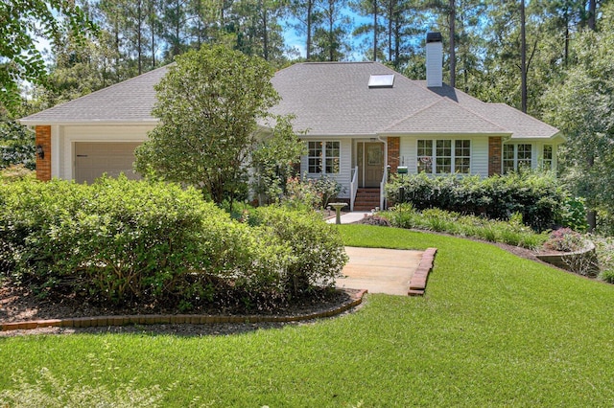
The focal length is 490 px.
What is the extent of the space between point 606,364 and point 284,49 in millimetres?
36708

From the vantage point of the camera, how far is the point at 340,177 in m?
19.1

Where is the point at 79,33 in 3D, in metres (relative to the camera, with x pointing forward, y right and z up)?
(3.58, -1.66, 1.25)

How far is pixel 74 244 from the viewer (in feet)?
16.9

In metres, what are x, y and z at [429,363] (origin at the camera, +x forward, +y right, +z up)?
(4.19, 1.04, -1.36)

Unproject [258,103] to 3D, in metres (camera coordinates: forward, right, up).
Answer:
(10.84, -1.07, 2.21)

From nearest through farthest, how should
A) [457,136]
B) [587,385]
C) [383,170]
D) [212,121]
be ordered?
[587,385], [212,121], [457,136], [383,170]

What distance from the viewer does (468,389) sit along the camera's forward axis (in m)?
3.77

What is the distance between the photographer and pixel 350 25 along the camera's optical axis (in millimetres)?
35094

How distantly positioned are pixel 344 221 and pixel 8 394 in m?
11.6

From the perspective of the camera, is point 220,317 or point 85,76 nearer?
point 220,317

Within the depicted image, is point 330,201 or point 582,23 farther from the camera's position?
point 582,23

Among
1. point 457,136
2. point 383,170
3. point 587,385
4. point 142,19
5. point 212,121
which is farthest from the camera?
point 142,19

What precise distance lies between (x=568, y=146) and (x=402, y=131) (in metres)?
8.50

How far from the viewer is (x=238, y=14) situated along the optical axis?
122 ft

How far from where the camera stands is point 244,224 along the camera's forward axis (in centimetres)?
598

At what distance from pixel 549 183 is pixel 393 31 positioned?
23923mm

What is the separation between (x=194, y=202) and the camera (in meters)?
5.55

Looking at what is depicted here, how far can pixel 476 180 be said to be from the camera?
14.7 metres

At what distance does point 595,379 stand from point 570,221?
1222cm

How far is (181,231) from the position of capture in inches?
211

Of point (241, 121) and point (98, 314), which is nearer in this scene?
point (98, 314)

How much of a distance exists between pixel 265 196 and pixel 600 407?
45.8 ft
